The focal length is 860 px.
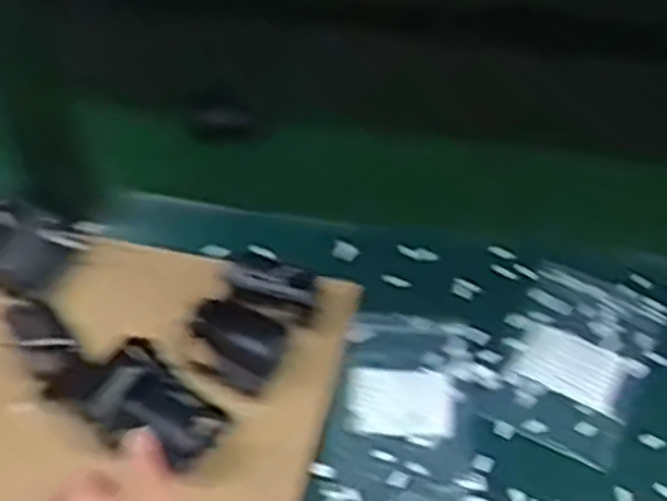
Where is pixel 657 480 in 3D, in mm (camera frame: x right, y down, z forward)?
(219, 156, 576)

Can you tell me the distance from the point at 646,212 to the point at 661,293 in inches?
5.87

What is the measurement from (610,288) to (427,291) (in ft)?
0.474

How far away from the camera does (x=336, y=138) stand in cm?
84.1

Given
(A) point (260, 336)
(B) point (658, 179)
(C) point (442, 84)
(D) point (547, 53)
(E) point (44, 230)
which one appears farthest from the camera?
(C) point (442, 84)

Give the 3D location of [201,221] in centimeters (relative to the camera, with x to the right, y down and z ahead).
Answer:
(-11.0, -2.4, 71.9)

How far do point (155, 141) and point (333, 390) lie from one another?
0.331m

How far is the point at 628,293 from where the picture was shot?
672mm

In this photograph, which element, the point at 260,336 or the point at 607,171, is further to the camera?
the point at 607,171

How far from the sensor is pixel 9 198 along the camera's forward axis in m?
0.697

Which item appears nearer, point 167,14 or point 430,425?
point 430,425

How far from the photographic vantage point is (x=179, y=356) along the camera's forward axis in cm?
63.3

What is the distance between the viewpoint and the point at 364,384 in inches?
24.60

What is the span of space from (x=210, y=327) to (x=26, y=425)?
0.460 ft

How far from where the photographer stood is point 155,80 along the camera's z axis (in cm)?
121.2

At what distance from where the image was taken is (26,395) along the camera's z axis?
60.2 centimetres

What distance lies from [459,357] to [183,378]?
203 mm

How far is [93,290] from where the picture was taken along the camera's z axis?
67.0 centimetres

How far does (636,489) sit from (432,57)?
611 mm

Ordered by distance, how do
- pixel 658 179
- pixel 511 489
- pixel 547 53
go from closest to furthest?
pixel 511 489
pixel 658 179
pixel 547 53

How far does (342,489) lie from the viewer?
574mm

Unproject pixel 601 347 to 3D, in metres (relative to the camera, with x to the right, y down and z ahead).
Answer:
(0.203, 0.073, 0.643)

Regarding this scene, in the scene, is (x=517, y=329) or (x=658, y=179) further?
(x=658, y=179)
